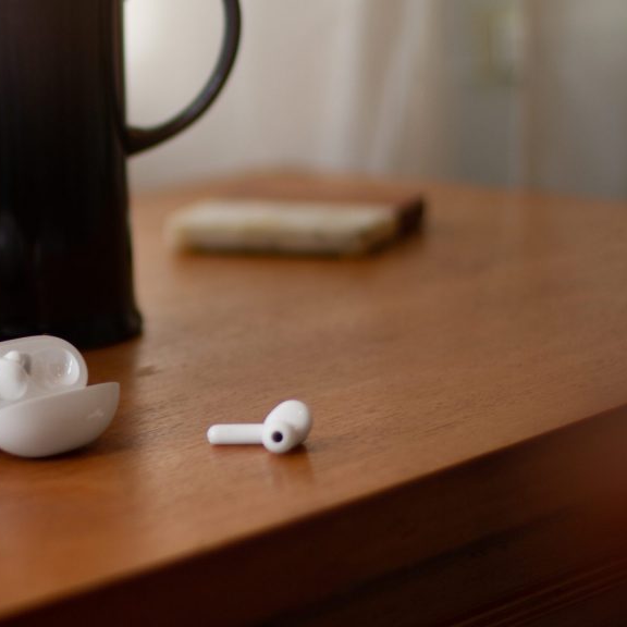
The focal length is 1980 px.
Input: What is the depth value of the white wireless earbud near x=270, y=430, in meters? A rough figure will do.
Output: Around 0.64m.
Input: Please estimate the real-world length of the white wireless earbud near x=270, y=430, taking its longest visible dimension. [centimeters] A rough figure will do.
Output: 3cm or so.
